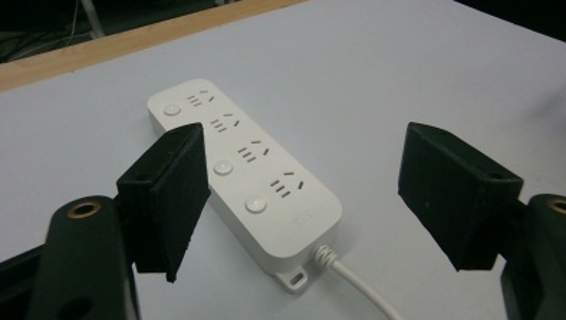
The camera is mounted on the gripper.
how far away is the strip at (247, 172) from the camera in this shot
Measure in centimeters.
24.0 cm.
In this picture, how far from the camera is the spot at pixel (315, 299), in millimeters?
212 mm.
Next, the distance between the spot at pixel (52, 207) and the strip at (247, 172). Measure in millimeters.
161 mm.
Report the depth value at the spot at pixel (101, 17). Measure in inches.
65.9 in.
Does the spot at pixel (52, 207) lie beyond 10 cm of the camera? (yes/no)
Yes.
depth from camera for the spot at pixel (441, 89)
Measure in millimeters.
379 mm.
